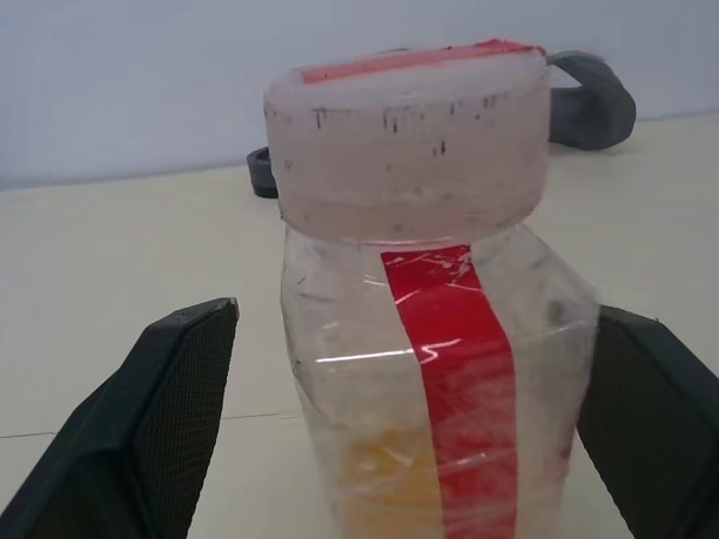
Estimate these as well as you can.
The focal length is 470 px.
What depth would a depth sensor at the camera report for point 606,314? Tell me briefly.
That's 75 mm.

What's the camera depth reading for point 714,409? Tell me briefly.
Somewhere near 61 mm.

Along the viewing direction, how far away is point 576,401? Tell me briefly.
About 81 mm from the camera.

